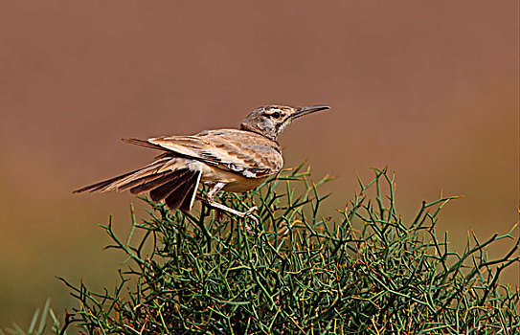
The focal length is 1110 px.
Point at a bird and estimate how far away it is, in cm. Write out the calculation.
Position in the image: (211, 162)
Edges: (75, 192), (327, 108)
Apparent size = √((327 - 75)² + (192 - 108)²) = 266 px
Actual size ≈ 20.5 cm
Depth = focal length × actual size / apparent size = 1110 × 20.5 / 266 = 85.5 cm
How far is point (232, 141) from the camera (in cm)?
91.6
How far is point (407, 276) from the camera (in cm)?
67.6
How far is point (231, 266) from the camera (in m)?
0.676
